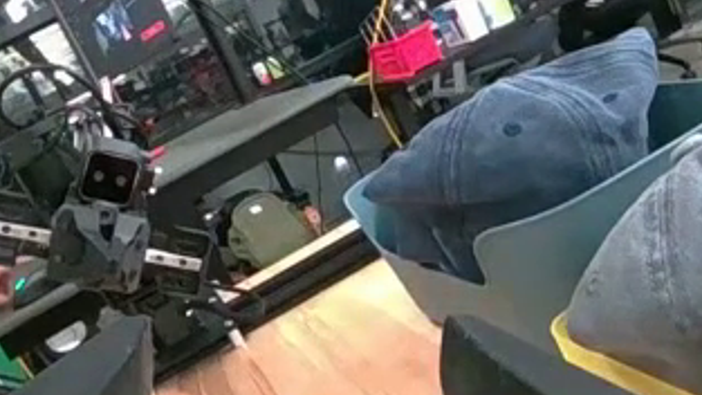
Along the viewing direction, how far away is pixel (95, 43)?
1.55 m
is pixel (400, 68) closer than 1.3 m to the camera
Yes or no?
no
Pixel (185, 88) and pixel (685, 32): distance?
2.71 m
In terms of distance to the camera, which is greater: pixel (685, 32) or pixel (454, 153)?
pixel (685, 32)
If I'm looking through this camera, how far away is pixel (185, 88)?
2.80 m
Give me the range from the camera to pixel (490, 297).
0.44 m
what depth is pixel (115, 182) at
0.57 m
Estimate how far pixel (454, 153) lies from pixel (95, 43) in the physical scene.
1.31 m
